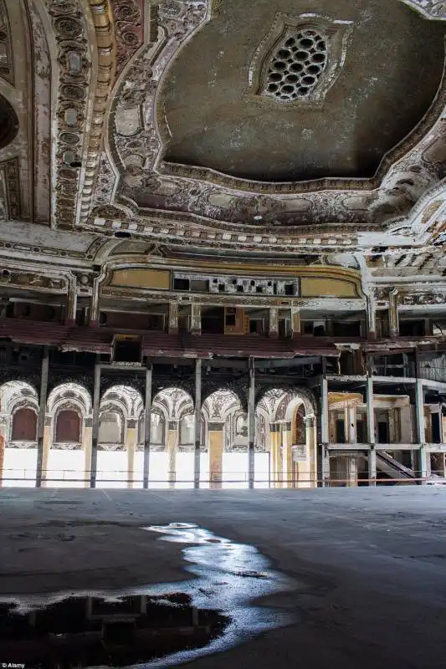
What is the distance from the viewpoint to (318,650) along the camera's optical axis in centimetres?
242

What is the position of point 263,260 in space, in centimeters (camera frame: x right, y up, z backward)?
(164, 301, -2414)

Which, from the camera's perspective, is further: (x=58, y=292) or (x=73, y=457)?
(x=73, y=457)

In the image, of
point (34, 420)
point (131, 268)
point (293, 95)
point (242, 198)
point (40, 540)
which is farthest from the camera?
point (34, 420)

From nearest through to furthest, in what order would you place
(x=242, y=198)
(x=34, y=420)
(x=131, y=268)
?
(x=242, y=198)
(x=131, y=268)
(x=34, y=420)

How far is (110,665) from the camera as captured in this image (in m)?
2.24

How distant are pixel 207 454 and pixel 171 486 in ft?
15.3

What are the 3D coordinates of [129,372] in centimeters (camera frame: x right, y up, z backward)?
(-379, -154, -2398)

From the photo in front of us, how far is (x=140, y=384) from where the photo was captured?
23984 mm

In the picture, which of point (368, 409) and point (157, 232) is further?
point (368, 409)

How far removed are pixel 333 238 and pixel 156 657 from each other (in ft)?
65.4

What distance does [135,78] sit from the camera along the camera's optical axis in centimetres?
1367

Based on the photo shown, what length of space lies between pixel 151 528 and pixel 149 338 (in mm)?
16229

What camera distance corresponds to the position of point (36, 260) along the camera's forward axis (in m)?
21.8

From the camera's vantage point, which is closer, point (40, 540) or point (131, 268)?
point (40, 540)

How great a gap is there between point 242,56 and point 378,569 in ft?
45.2

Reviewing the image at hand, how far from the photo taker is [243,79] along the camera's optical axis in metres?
15.8

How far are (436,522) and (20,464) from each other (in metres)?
31.1

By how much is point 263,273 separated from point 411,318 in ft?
25.5

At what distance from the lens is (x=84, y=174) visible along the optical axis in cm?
1658

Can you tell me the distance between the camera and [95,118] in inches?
558

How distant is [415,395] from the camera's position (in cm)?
2634

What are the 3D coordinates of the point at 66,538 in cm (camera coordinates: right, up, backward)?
(-158, -206, -600)
